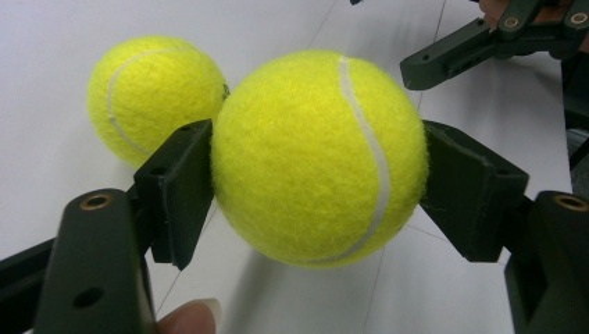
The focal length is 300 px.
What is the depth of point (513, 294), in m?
0.072
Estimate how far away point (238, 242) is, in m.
0.156
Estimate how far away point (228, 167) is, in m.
0.088
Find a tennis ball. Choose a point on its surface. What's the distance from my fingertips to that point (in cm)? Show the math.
Where the fingertips would meet: at (307, 153), depth ≈ 10.8 cm
Tennis ball: at (320, 152), depth ≈ 7.6 cm
Forward = object depth - fingertip depth = 7.6 - 10.8 = -3.2 cm
Right of the fingertips ≈ 0.2 cm
Down from the fingertips ≈ 0.1 cm
Distance = √(forward² + right² + down²) = √((-3.2)² + 0.2² + 0.1²) = 3.2 cm
